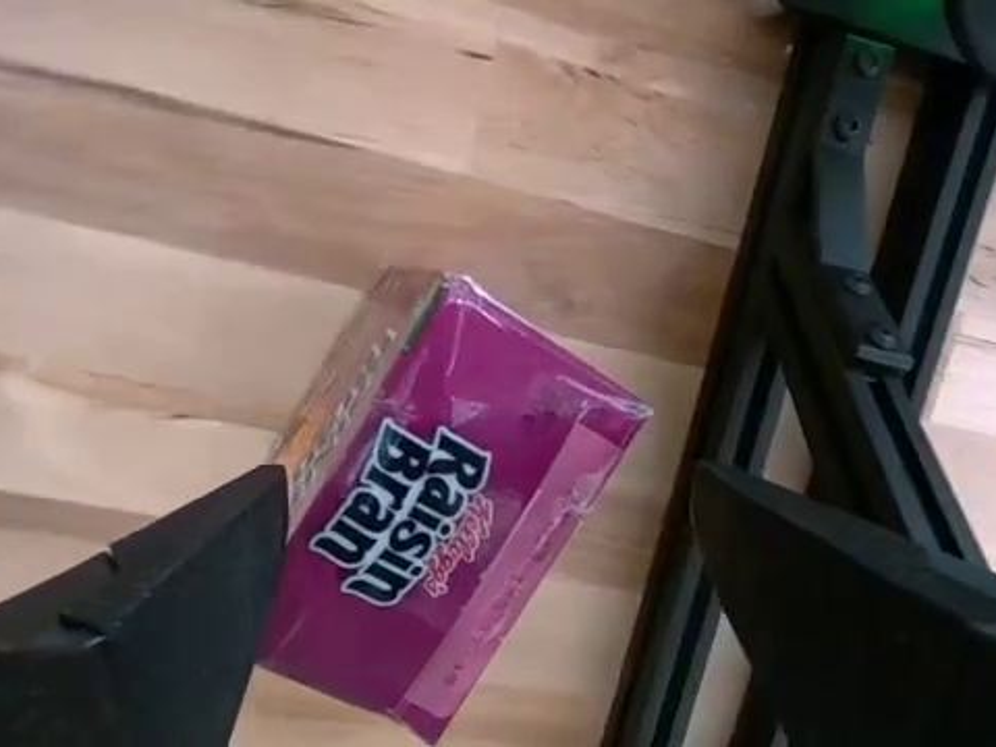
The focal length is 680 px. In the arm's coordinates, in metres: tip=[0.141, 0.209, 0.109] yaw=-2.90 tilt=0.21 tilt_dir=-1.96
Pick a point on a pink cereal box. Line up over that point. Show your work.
Pink cereal box: at (453, 528)
Where the gripper would land: (500, 494)
Offset right in the image ≈ -0.008 m
Offset up in the image ≈ -0.002 m
Image right, in the arm's axes = (cos(yaw), sin(yaw)) = (cos(-2.90), sin(-2.90)) = (-0.971, -0.239)
Image up, in the arm's axes = (-sin(yaw), cos(yaw)) = (0.239, -0.971)
Move = offset right * image right + offset up * image up = -0.008 * (-0.971, -0.239) + (-0.002) * (0.239, -0.971) = (0.007, 0.004) m
New position = tip + move = (0.141, 0.209) + (0.007, 0.004) = (0.148, 0.213) m
Length of the move = sqrt(0.007^2 + 0.004^2) = 0.008 m
Lined up before the move (within 0.02 m)? 0.008 < 0.02, so yes
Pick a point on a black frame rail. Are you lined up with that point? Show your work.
Black frame rail: at (837, 374)
Where the gripper would land: (500, 494)
Offset right in the image ≈ 0.113 m
Offset up in the image ≈ 0.005 m
Image right, in the arm's axes = (cos(yaw), sin(yaw)) = (cos(-2.90), sin(-2.90)) = (-0.971, -0.239)
Image up, in the arm's axes = (-sin(yaw), cos(yaw)) = (0.239, -0.971)
Move = offset right * image right + offset up * image up = 0.113 * (-0.971, -0.239) + 0.005 * (0.239, -0.971) = (-0.109, -0.032) m
New position = tip + move = (0.141, 0.209) + (-0.109, -0.032) = (0.032, 0.177) m
Length of the move = sqrt((-0.109)^2 + (-0.032)^2) = 0.114 m
Lined up (within 0.02 m)? 0.114 >= 0.02, so no
